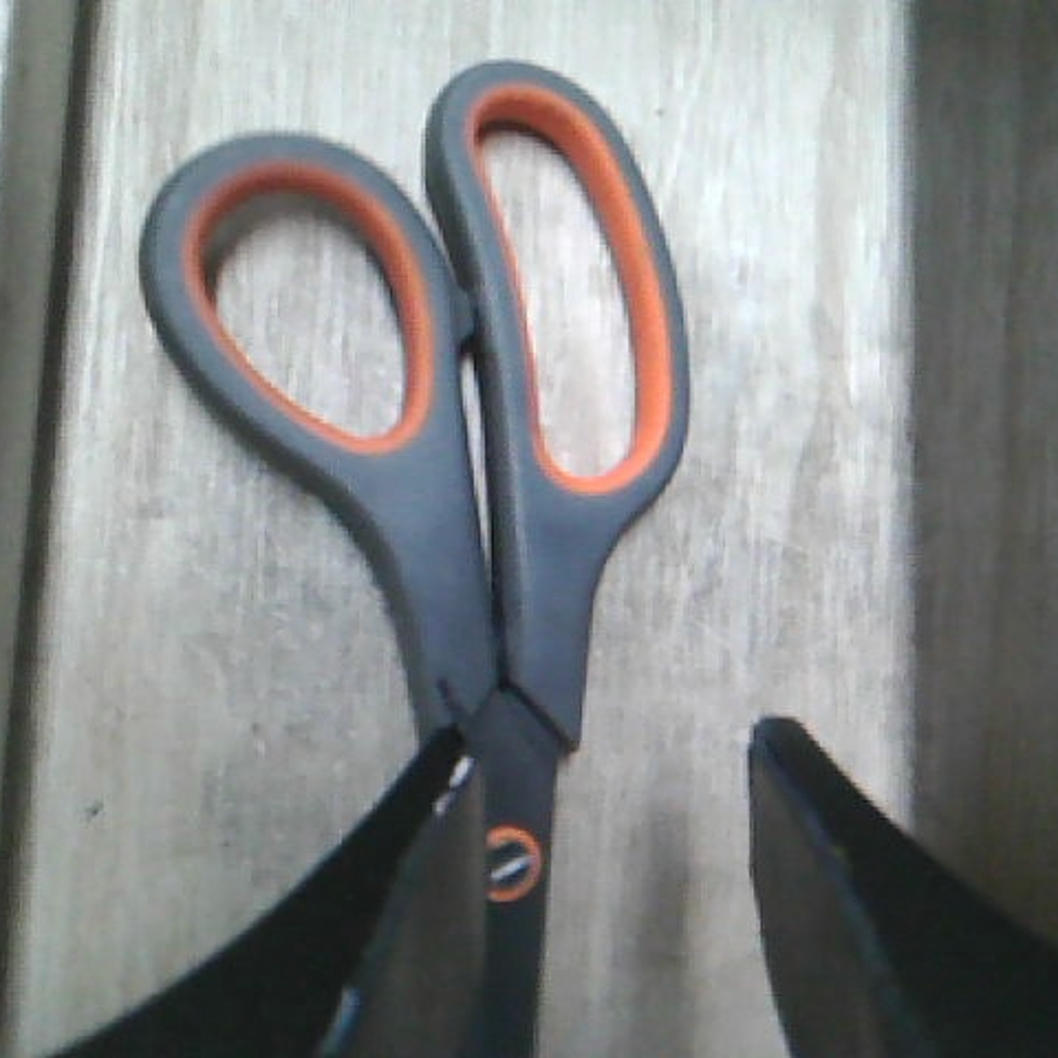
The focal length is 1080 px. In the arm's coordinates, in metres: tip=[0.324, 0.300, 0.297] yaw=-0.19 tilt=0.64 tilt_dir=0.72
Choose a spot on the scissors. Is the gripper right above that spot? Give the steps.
Scissors: pixel (494, 644)
Going straight down, the gripper lands at: (503, 762)
Gap right in the image ≈ -0.001 m
Gap up in the image ≈ 0.017 m
Image right, in the arm's axes = (cos(yaw), sin(yaw)) = (cos(-0.19), sin(-0.19)) = (0.982, -0.189)
Image up, in the arm's axes = (-sin(yaw), cos(yaw)) = (0.189, 0.982)
Move = gap right × image right + gap up × image up = -0.001 × (0.982, -0.189) + 0.017 × (0.189, 0.982) = (0.002, 0.017) m
Target = tip + move = (0.324, 0.300) + (0.002, 0.017) = (0.326, 0.317) m
Distance to move = √(0.002² + 0.017²) = 0.017 m
Lined up (within 0.02 m)? 0.017 < 0.02, so yes
